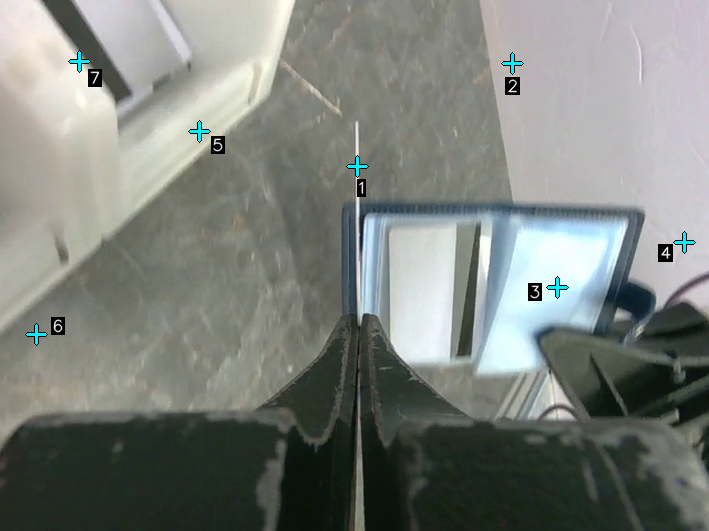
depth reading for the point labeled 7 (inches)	5.2
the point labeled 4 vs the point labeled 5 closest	point labeled 5
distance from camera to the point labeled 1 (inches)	14.5
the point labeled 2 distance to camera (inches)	24.7
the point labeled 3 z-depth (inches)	10.0
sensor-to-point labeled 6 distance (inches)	7.5
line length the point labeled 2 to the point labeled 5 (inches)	21.4
